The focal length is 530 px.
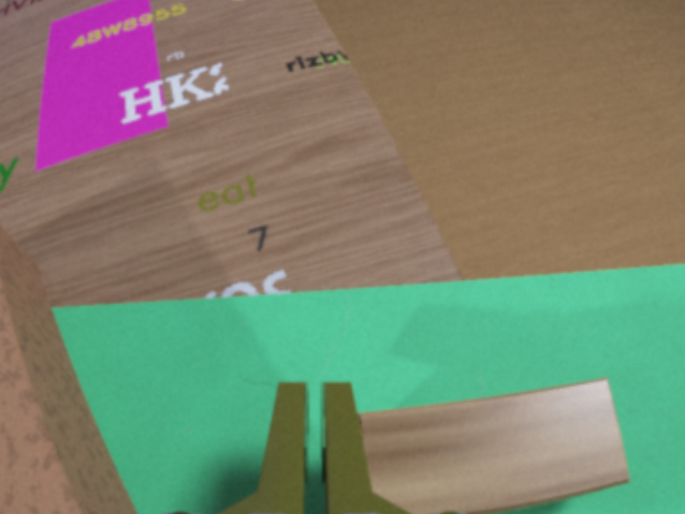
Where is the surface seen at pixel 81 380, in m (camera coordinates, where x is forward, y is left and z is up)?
(0.153, 0.084, -0.039)

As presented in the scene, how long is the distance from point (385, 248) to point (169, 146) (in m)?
0.10

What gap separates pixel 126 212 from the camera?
0.19 metres

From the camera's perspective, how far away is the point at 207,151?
203 millimetres

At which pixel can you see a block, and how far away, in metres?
[497, 450], 0.108 metres

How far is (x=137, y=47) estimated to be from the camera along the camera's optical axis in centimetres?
24.3

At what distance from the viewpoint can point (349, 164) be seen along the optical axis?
0.647 ft

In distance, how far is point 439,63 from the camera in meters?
1.38

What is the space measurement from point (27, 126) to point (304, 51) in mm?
137

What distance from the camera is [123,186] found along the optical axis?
7.69 inches

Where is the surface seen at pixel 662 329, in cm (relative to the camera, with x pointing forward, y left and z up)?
(15.9, -11.0, -2.4)

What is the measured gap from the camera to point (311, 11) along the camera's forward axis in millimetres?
251

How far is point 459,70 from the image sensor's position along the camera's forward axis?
1.36 meters

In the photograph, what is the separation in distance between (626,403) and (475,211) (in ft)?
3.30
